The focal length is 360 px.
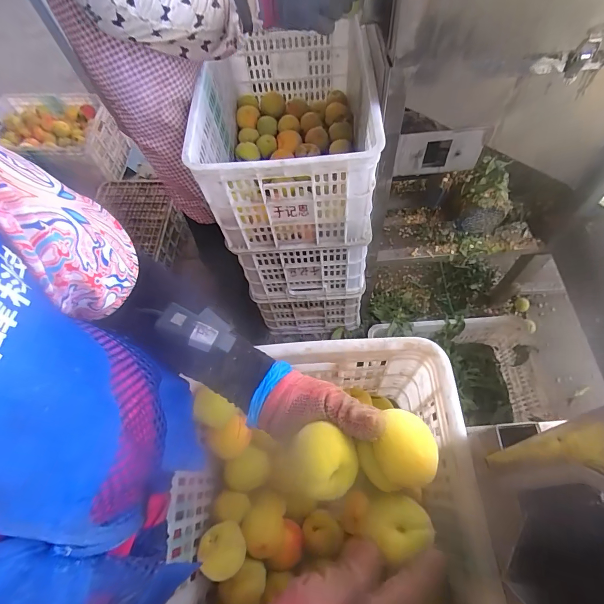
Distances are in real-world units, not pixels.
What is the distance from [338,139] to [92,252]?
779 millimetres

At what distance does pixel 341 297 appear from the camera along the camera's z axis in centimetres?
107.3

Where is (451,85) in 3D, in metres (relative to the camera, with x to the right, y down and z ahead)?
(0.291, -0.422, 0.680)

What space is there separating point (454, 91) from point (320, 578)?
802 mm

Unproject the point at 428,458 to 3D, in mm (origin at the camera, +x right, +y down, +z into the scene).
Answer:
(102, 125, 290)

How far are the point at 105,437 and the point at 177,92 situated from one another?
66.2cm

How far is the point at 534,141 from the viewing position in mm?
819

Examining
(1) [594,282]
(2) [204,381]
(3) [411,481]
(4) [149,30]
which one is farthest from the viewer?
(1) [594,282]

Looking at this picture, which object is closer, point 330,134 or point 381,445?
point 381,445

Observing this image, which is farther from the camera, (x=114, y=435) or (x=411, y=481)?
(x=411, y=481)

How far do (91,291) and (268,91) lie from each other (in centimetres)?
89.7

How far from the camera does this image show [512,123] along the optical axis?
74.9 centimetres

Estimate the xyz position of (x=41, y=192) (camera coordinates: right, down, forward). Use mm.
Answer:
(-171, -73, 242)

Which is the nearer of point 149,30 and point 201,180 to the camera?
point 149,30

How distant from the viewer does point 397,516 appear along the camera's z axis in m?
0.30

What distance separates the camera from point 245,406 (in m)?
0.37

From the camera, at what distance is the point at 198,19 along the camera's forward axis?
0.53 metres

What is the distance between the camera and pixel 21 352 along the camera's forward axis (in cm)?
19.0

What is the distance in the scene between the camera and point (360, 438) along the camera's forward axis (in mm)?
309

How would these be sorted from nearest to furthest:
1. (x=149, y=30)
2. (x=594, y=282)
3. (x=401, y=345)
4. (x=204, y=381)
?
1. (x=204, y=381)
2. (x=401, y=345)
3. (x=149, y=30)
4. (x=594, y=282)

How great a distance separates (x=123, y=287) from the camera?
1.085 ft

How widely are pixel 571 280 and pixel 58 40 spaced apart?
220.3cm

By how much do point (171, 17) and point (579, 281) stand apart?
1.35 meters
